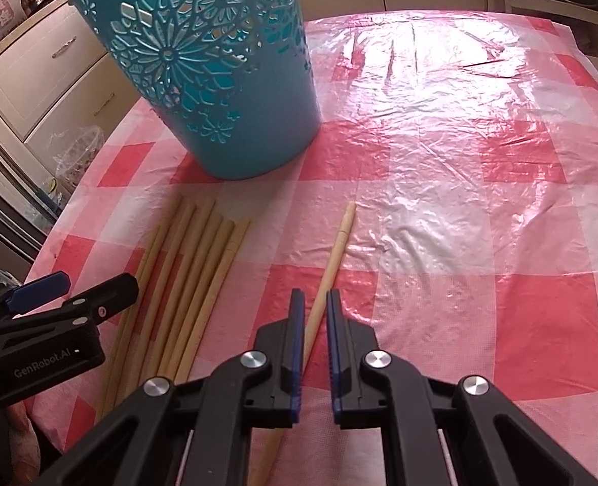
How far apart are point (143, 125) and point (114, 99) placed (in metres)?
1.147

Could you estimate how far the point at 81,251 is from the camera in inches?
8.61

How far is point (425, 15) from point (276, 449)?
0.407 m

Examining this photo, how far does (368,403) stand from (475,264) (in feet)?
0.295

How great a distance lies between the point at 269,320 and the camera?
14.5cm

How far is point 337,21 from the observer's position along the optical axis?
307mm

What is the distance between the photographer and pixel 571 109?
0.478 feet

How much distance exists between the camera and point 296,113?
0.178 metres

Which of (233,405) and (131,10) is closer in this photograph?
(233,405)

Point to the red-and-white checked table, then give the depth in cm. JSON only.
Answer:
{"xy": [494, 214], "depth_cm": 13.4}

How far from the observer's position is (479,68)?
0.638 feet

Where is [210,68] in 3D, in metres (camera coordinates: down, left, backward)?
(-0.083, 0.044, -0.129)

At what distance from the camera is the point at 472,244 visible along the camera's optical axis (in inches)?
5.17

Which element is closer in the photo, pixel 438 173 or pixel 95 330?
pixel 95 330

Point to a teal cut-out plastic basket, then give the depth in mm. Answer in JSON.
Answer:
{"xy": [225, 112], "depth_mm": 154}

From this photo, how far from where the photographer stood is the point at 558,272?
0.349 feet

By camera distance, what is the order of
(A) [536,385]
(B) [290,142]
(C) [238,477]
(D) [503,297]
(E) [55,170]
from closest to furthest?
(C) [238,477], (A) [536,385], (D) [503,297], (B) [290,142], (E) [55,170]

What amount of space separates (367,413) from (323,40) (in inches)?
13.39

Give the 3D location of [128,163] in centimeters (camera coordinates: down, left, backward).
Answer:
(-7.4, 16.8, -26.6)
